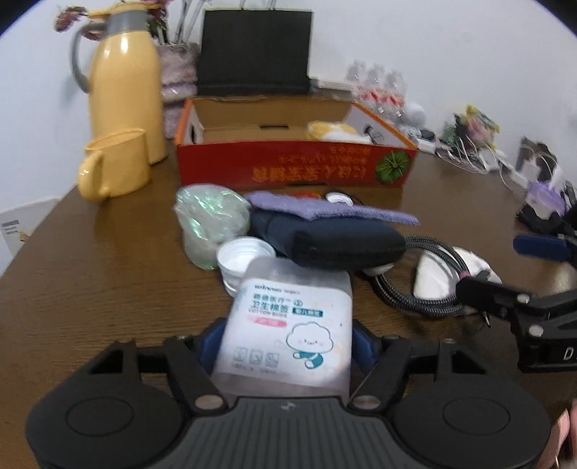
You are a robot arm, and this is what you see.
(1) depth of the table near (108, 260)
Solution: 21.0 centimeters
(2) From where the camera stands, is the pouch near (335, 242) or the box near (296, 170) closer?
Solution: the pouch
(3) How far is the spot at (178, 94) from where the picture was taken?
Solution: 48.1 centimeters
(4) How far do you reckon the table near (108, 260) is from the pouch near (335, 242)?
Solution: 20.8 centimeters
